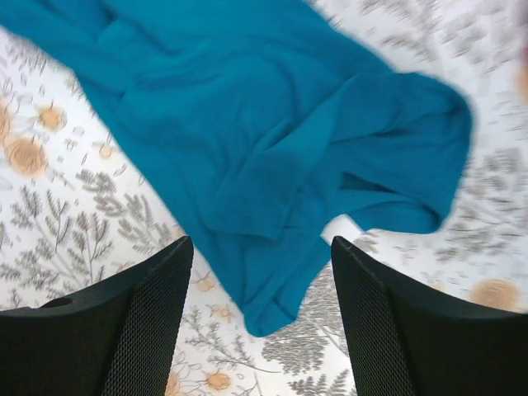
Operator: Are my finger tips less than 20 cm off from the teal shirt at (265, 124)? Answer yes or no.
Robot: yes
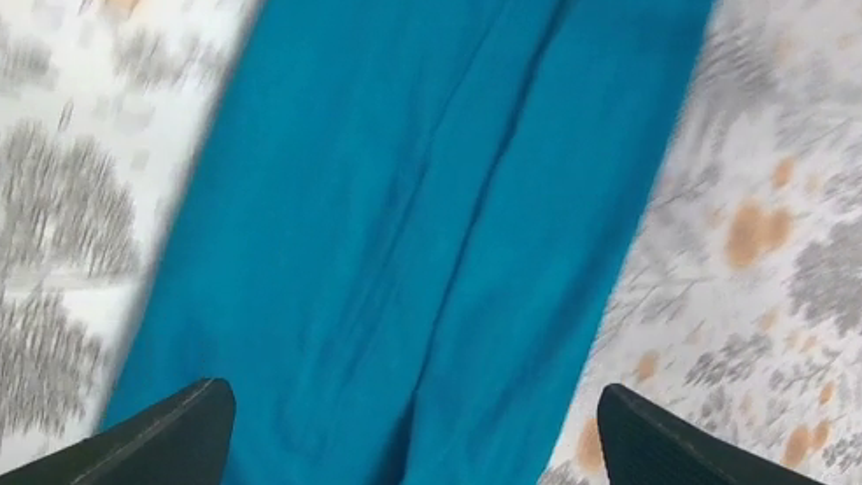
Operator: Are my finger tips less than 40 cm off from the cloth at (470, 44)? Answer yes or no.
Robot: yes
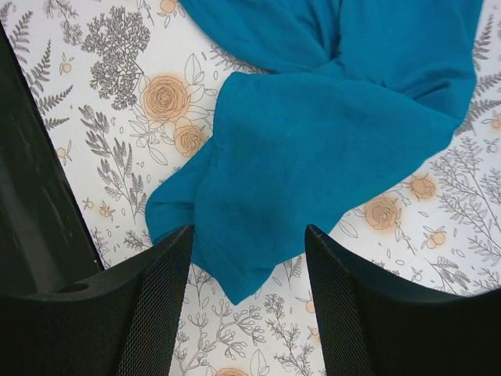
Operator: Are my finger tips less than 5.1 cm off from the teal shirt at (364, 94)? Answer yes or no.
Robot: no
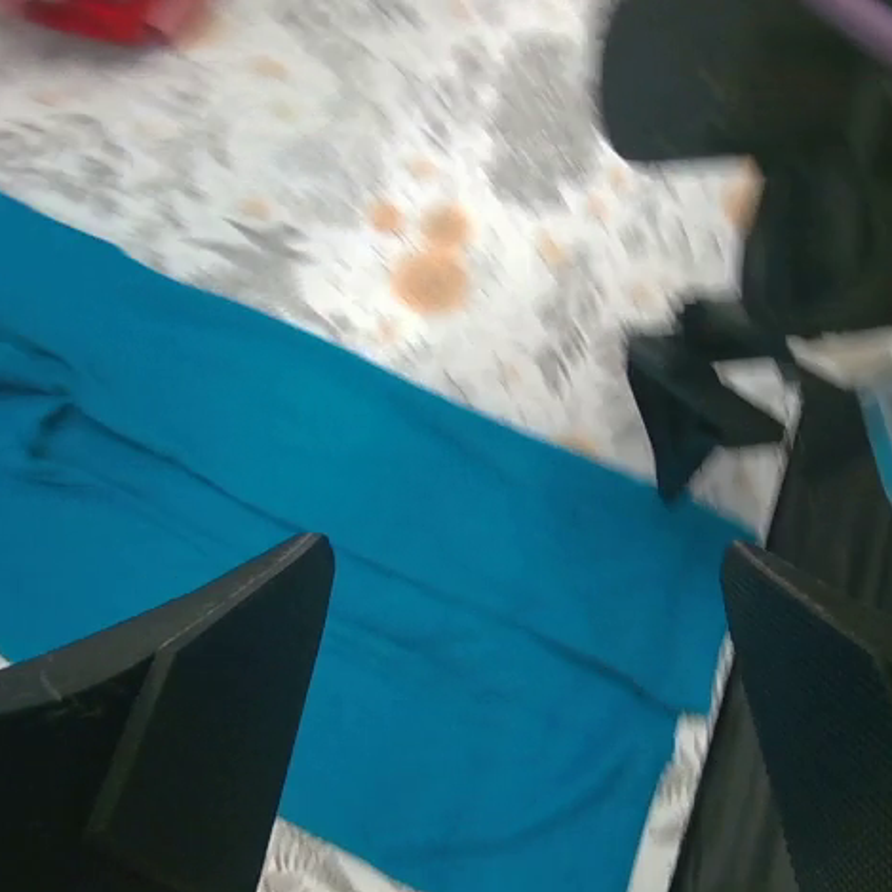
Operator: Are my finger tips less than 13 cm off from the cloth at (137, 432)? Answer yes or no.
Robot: no
